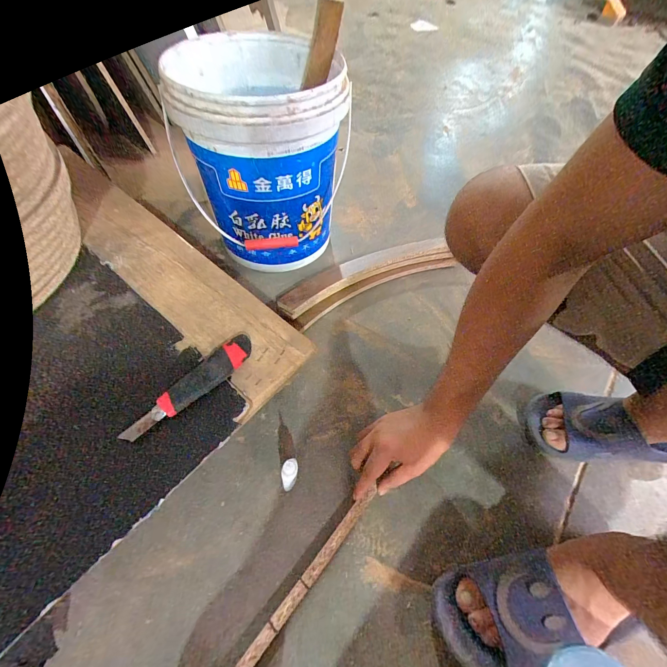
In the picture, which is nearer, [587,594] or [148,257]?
[587,594]

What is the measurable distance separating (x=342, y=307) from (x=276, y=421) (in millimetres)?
271

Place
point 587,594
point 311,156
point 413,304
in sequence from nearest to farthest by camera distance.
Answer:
point 587,594
point 311,156
point 413,304

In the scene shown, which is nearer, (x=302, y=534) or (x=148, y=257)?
(x=302, y=534)

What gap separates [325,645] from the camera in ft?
1.27

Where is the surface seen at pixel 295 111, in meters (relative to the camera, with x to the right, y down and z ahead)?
(-0.053, -0.311, 0.455)

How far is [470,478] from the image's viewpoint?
502 mm

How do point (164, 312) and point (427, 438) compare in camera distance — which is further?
point (164, 312)

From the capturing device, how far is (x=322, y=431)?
0.53 metres

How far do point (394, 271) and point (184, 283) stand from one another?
425 millimetres

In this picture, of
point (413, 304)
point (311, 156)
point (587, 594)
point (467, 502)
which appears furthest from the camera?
point (413, 304)

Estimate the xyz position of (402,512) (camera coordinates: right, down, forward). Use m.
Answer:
(0.100, 0.258, 0.469)

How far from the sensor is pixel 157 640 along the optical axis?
382 mm

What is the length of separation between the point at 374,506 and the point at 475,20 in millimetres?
2554

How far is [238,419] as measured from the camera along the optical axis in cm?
41.2

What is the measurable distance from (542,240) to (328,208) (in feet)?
1.36

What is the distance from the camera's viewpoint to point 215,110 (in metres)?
0.44

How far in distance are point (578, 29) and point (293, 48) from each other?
7.644 ft

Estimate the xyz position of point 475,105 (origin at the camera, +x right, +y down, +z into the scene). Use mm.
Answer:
(571, -920, 1309)

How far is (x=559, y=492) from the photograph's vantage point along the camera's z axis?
499 mm

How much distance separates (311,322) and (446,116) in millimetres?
1053

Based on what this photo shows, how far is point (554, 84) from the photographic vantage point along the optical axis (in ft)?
4.76

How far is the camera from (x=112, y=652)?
372 mm
